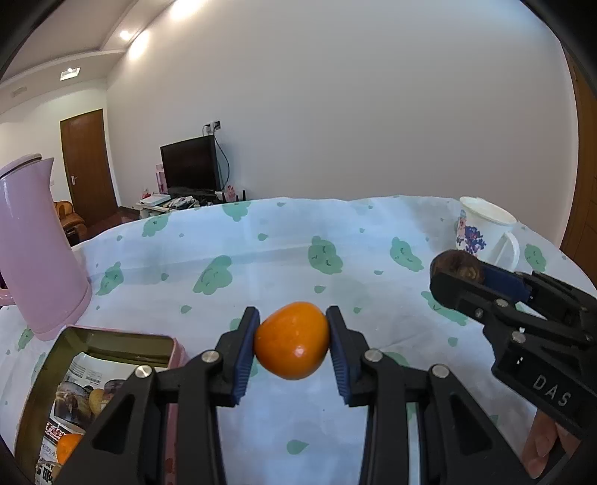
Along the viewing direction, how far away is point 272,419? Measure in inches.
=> 5.1 inches.
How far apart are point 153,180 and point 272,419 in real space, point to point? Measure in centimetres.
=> 286.0 centimetres.
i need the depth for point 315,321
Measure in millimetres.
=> 99 millimetres.
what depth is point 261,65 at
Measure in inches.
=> 43.6 inches.
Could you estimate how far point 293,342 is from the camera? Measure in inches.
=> 3.5 inches.
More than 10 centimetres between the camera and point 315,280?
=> Yes.
